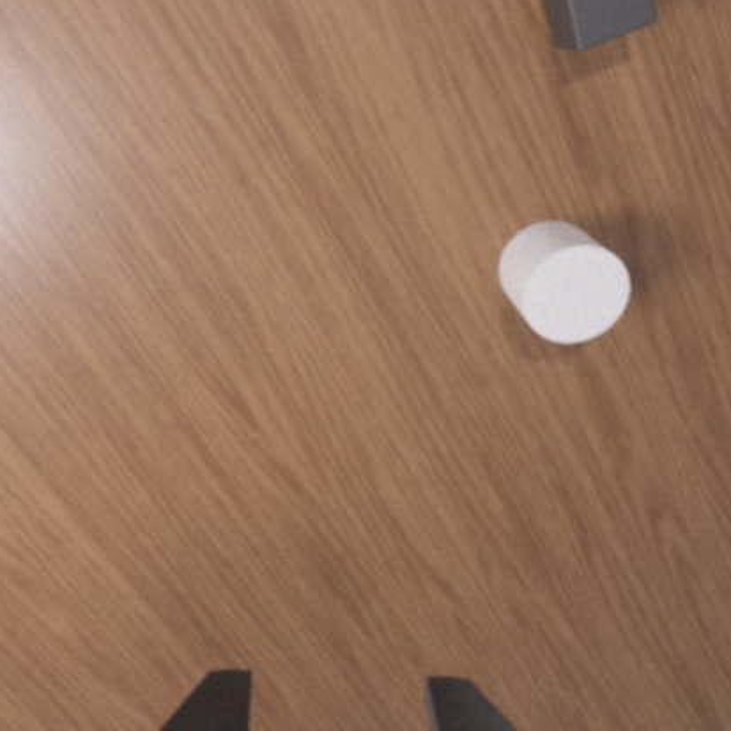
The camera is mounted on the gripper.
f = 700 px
In the wrist view, the vertical jog that puts the tool tip in line with the cap located at (563, 282) is 2.1 centimetres up.
The off-center distance of the cap located at (563, 282) from the gripper centerline is 8.6 centimetres to the right.
To line up with point (689, 593), the gripper must shift right.
The distance from the camera to the cap located at (563, 282) is 24.3 centimetres.
The left-right offset of point (257, 455) with respect to the end effector is 2.3 centimetres to the left.
The forward offset of point (257, 455) from the gripper's fingertips along the approach axis is 17.9 centimetres.
